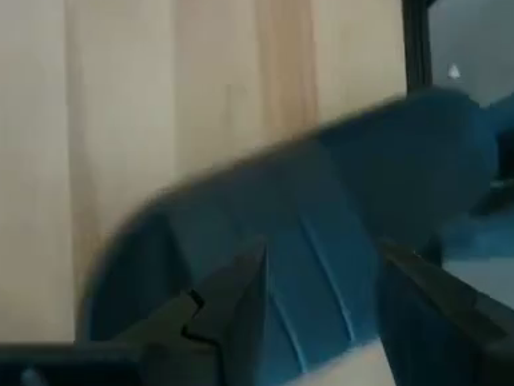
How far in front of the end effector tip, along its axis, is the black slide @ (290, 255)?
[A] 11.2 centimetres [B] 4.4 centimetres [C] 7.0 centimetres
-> C
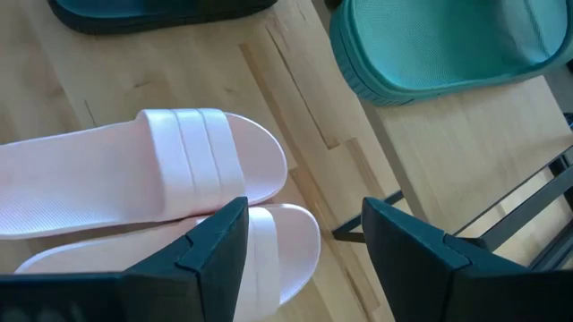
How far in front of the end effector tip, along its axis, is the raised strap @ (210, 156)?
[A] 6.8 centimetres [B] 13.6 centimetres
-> B
